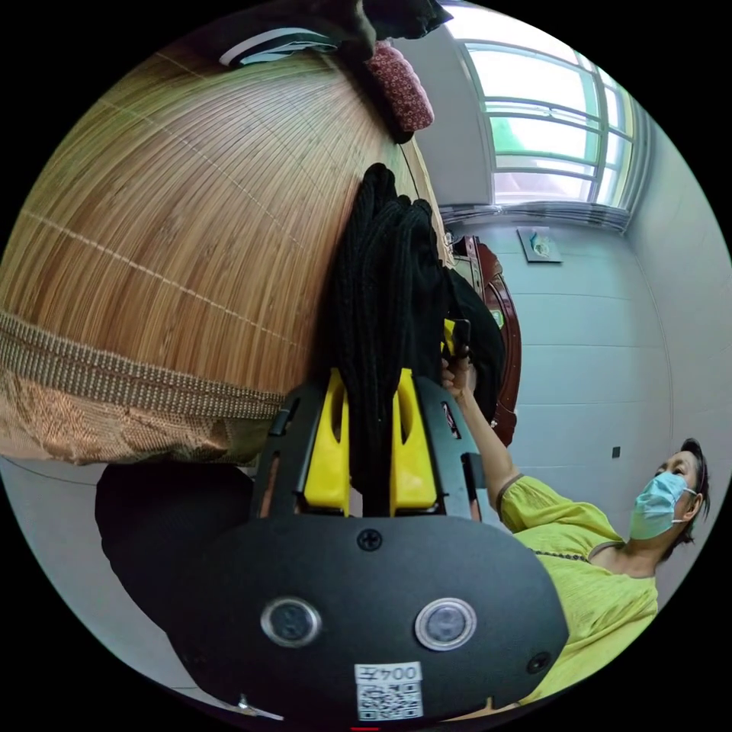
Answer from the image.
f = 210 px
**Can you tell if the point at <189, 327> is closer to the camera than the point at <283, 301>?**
yes

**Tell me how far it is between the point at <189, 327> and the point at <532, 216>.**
363.4 cm

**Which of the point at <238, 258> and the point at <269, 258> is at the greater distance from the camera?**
the point at <269, 258>

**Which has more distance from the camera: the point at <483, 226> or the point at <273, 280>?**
the point at <483, 226>

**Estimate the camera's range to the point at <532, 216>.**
192.8 cm

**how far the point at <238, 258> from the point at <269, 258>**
2.6 cm

